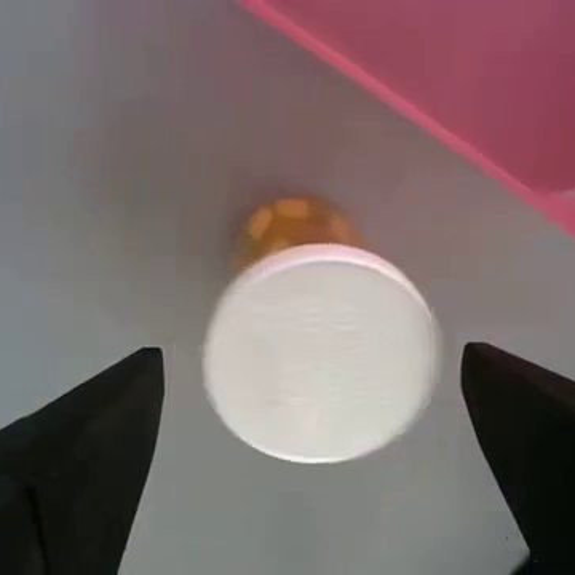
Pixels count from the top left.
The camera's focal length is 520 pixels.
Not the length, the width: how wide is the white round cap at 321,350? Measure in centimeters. 4.1 centimeters.
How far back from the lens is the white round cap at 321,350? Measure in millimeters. 93 millimeters.
